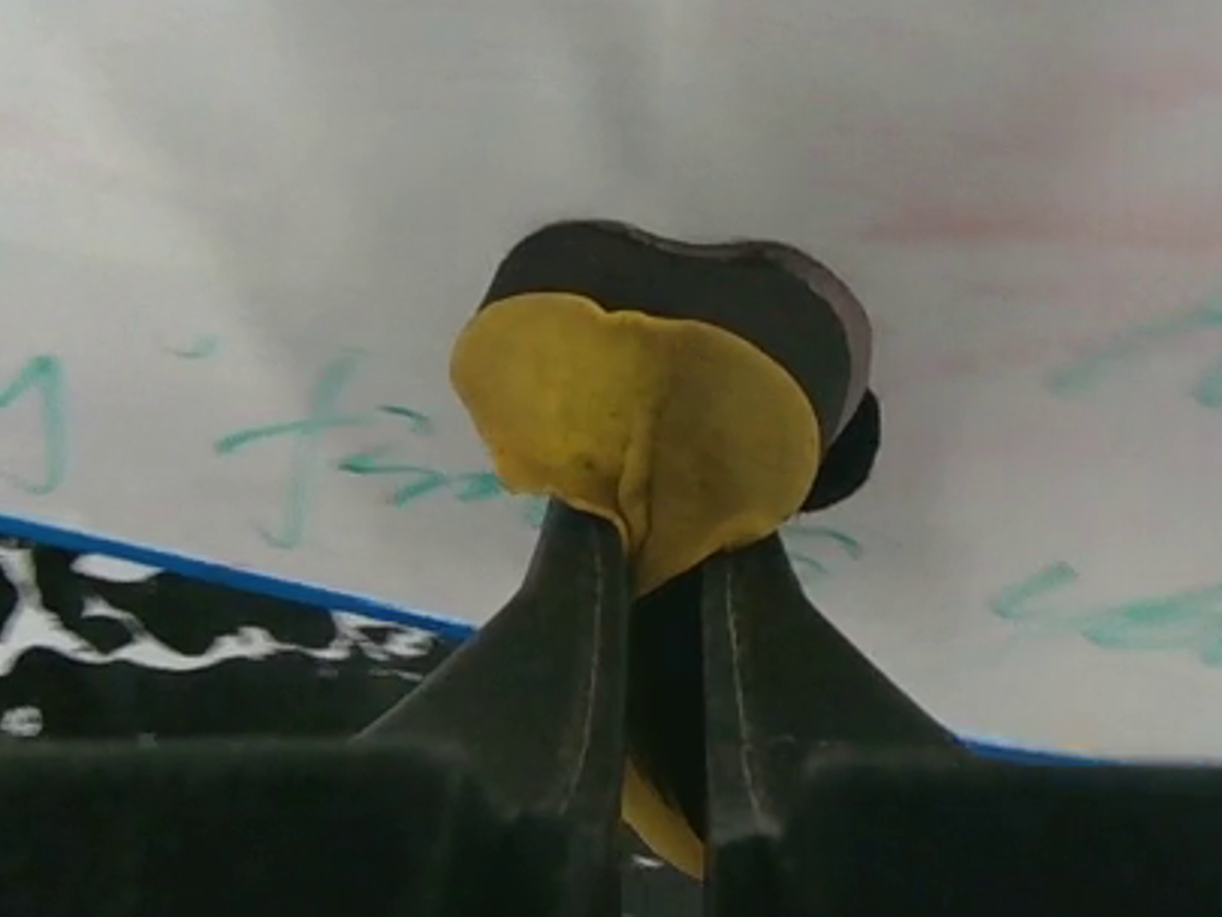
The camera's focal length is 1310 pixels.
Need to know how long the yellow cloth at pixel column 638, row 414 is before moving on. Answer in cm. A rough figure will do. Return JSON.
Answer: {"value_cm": 3}
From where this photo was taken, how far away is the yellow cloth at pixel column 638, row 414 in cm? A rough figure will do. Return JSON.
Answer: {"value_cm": 12}
